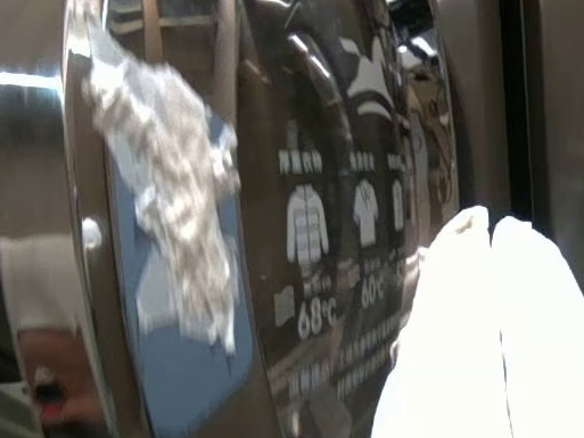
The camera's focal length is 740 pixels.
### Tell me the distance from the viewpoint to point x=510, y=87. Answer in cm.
69.8

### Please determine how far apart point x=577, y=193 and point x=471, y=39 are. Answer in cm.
17.8

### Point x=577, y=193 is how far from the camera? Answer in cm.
69.5

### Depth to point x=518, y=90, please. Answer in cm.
69.4

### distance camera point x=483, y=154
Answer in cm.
68.9

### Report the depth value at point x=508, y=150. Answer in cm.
70.7

